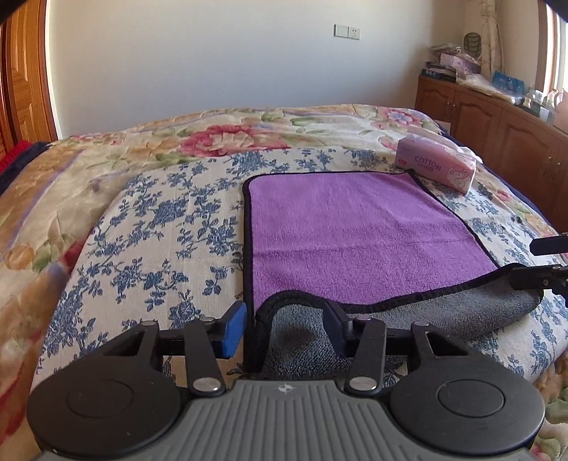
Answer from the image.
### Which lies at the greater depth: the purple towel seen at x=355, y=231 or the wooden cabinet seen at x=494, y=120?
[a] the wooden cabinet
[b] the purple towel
a

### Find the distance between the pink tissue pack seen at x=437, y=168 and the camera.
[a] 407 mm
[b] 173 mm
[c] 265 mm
a

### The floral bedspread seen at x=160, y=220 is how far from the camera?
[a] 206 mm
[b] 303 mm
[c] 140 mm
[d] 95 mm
b

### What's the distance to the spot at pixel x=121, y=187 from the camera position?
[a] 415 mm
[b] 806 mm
a

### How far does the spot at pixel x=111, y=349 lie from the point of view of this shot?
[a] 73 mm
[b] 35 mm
a

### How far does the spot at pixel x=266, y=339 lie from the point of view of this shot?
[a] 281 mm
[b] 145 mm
b

